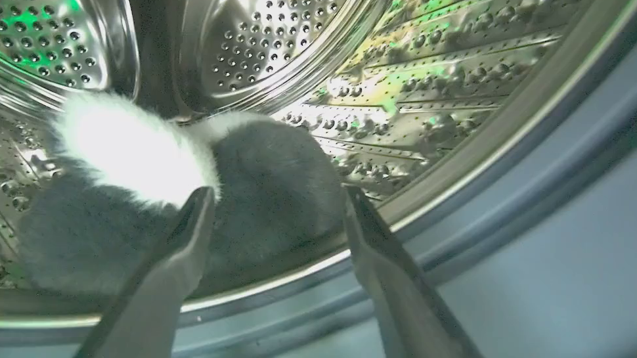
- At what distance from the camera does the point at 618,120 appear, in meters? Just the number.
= 0.134
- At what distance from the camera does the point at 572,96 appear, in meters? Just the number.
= 0.146
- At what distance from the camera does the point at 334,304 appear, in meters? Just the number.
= 0.169
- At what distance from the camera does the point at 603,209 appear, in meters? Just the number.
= 0.129
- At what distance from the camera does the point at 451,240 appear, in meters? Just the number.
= 0.166
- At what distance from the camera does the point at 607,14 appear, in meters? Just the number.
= 0.140
